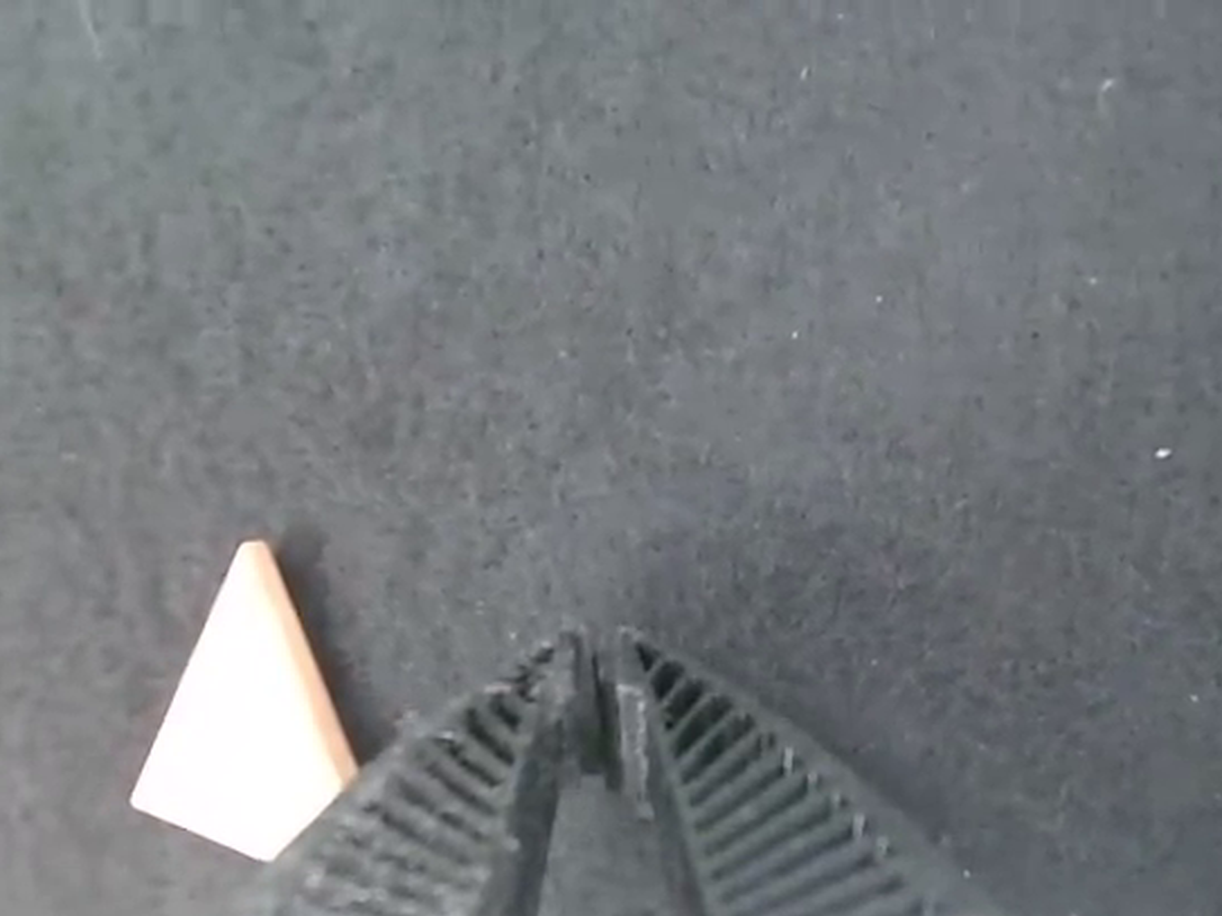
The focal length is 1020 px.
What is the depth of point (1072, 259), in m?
0.133
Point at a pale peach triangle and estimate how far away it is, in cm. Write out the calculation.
Pixel: (239, 712)
Edges: (184, 669), (348, 738)
Size in pixels = √((348 - 184)² + (738 - 669)²) = 178 px
True size ≈ 2.2 cm
Depth = focal length × true size / size in pixels = 1020 × 2.2 / 178 = 12.6 cm
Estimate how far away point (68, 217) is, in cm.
13.2
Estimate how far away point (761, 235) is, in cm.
13.2
